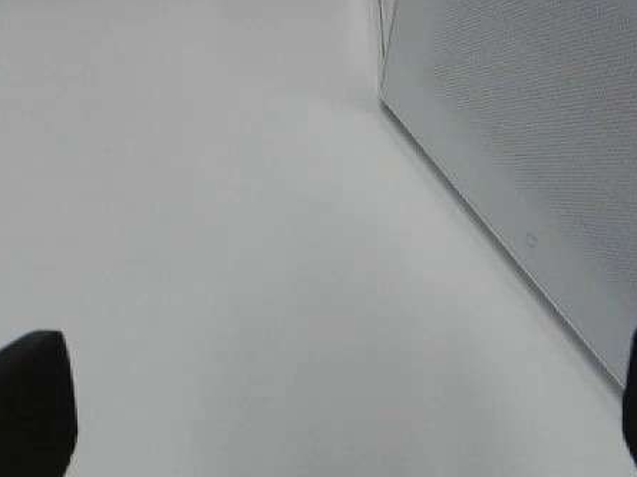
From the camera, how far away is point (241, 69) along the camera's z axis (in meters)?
0.521

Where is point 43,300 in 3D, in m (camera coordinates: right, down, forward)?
(-0.145, 0.032, 0.388)

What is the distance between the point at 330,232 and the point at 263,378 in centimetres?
10.2

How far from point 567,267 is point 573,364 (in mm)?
52

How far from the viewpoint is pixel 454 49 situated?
0.415 metres

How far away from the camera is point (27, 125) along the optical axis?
0.472m

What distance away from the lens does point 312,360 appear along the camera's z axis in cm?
37.1

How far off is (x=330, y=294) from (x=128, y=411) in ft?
0.393

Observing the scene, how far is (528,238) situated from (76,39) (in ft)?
1.180

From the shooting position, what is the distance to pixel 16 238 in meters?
0.413

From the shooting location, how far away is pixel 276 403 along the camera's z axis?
35.6cm

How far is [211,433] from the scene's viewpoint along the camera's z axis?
0.346 meters

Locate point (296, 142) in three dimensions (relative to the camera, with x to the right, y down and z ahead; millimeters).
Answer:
(-15, -65, 474)

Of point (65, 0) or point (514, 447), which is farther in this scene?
point (65, 0)

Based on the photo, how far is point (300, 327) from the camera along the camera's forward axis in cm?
38.3

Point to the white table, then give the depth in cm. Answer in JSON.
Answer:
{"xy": [182, 168], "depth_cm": 45.4}

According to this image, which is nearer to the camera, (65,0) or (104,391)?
(104,391)

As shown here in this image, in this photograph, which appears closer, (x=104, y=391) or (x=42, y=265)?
(x=104, y=391)

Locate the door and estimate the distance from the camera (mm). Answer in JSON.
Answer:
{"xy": [614, 123], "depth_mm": 315}
